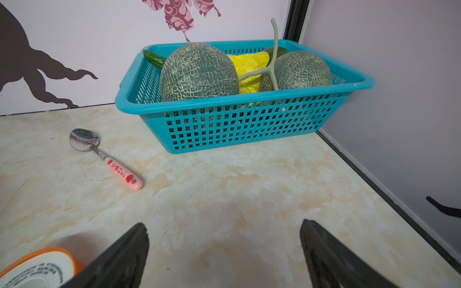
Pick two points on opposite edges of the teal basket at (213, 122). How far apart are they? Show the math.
Actual span: about 32.5 cm
Edges: (116, 106), (373, 85)
Span in the image = sqrt((373 - 116)^2 + (106 - 85)^2) = 258 px
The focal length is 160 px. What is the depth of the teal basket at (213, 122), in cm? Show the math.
Distance = focal length * actual span / span in the image = 160 * 32.5 / 258 = 20.2 cm
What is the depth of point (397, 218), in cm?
19.8
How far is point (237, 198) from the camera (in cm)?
21.3
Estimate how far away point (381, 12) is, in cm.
25.0
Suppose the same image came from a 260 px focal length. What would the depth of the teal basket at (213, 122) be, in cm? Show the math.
Distance = focal length * actual span / span in the image = 260 * 32.5 / 258 = 32.8 cm
